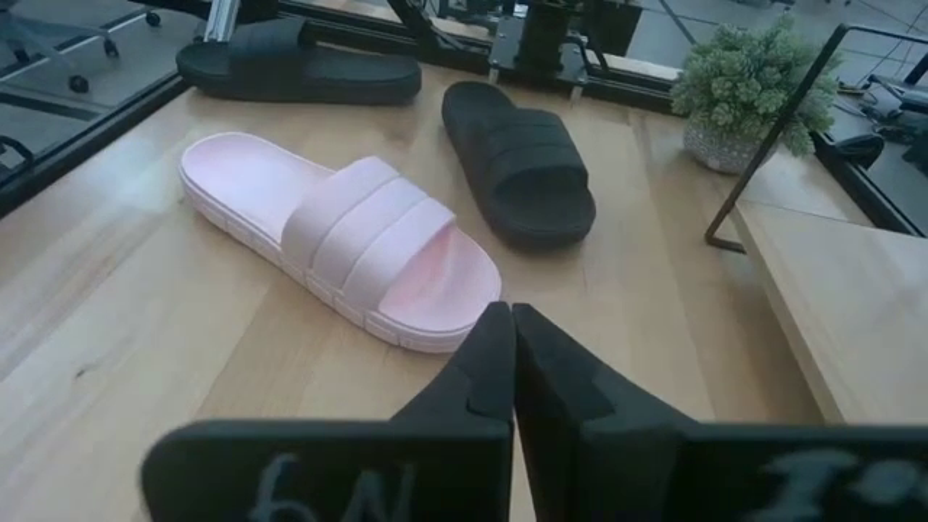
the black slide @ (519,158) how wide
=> The black slide @ (519,158): about 8.8 cm.
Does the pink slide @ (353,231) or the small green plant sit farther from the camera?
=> It's the small green plant.
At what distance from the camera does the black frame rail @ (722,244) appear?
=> It's about 40.4 cm away.
